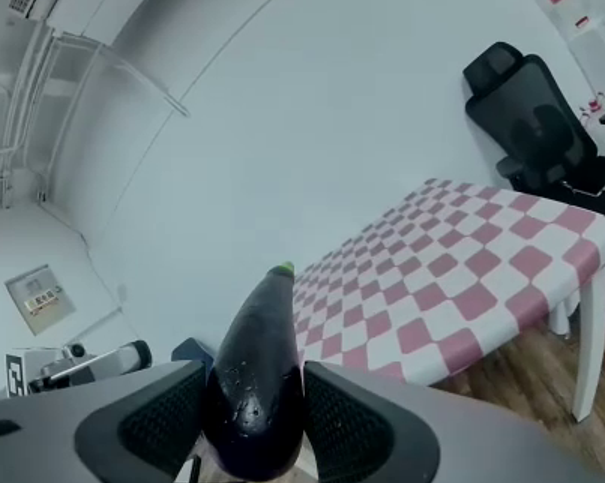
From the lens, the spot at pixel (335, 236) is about 124 centimeters away.
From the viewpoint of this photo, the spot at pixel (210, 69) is 108 centimeters away.
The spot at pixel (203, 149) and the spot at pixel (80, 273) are 177 centimeters apart.
